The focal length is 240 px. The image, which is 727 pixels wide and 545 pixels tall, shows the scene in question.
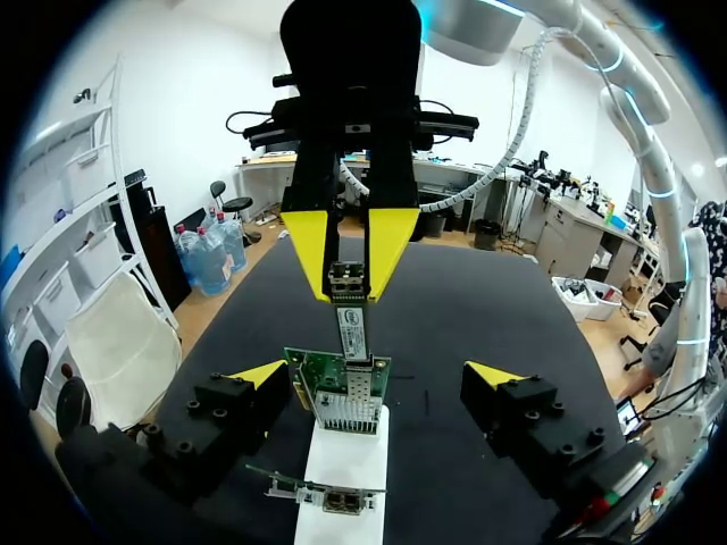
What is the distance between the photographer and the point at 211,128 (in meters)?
1.61

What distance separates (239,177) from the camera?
7.449 feet

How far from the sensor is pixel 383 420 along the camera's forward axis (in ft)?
0.75

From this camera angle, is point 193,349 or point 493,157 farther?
point 493,157

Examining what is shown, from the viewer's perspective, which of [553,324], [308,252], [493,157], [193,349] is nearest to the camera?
[308,252]

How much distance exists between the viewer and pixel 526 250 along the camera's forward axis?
7.106ft

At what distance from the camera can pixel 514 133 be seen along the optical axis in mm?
2047

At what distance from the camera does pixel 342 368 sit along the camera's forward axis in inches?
5.61

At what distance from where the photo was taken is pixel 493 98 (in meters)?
1.87

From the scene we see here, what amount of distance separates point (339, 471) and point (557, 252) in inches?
78.75

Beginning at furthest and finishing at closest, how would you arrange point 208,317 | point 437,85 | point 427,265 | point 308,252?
1. point 437,85
2. point 208,317
3. point 427,265
4. point 308,252

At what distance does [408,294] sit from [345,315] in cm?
31.5

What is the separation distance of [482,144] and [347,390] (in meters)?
2.88

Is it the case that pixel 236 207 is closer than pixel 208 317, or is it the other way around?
pixel 208 317

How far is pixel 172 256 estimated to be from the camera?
1.26 meters

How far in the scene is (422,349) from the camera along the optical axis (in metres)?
0.32

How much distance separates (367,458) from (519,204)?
2.61 metres

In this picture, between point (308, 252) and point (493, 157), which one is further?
point (493, 157)

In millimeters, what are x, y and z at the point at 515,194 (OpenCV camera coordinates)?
(1487, -879, 2108)

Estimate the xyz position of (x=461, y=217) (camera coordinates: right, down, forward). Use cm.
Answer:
(100.4, -69.6, 257.1)

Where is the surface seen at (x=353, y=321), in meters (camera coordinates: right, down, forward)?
(-0.010, 0.022, 0.115)

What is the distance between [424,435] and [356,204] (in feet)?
9.14

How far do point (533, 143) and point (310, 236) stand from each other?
3099 mm
